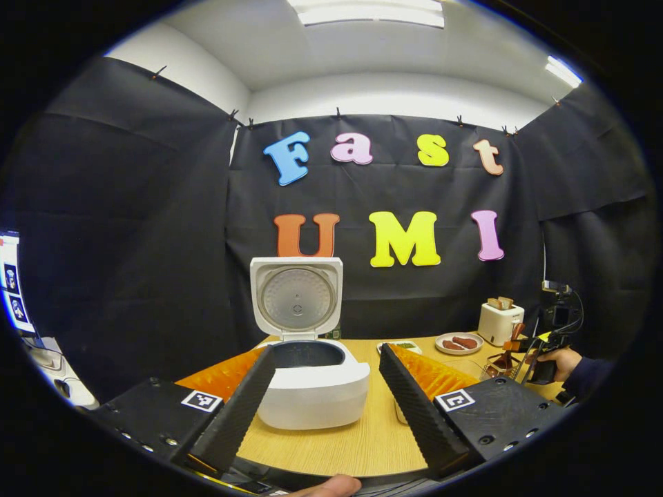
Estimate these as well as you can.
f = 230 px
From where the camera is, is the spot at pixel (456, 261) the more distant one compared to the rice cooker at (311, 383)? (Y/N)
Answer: Y
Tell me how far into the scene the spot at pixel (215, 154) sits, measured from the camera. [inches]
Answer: 37.9 inches
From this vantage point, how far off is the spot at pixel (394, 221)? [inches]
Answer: 42.4 inches
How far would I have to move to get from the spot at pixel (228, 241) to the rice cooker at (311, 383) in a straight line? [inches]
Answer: 37.8 inches
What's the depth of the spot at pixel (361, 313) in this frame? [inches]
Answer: 39.9 inches
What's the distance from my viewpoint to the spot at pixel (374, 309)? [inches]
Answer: 39.8 inches
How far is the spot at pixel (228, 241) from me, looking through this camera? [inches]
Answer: 41.4 inches
